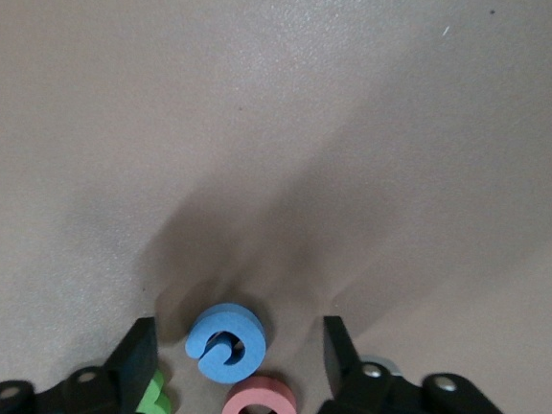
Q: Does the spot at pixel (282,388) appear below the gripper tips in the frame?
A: yes
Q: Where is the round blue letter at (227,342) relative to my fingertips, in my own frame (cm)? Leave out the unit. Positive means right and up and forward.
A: [-0.5, -0.2, -0.8]
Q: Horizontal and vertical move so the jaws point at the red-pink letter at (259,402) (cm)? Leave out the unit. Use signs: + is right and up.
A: [0.9, -2.8]
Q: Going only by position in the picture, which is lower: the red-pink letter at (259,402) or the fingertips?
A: the red-pink letter at (259,402)
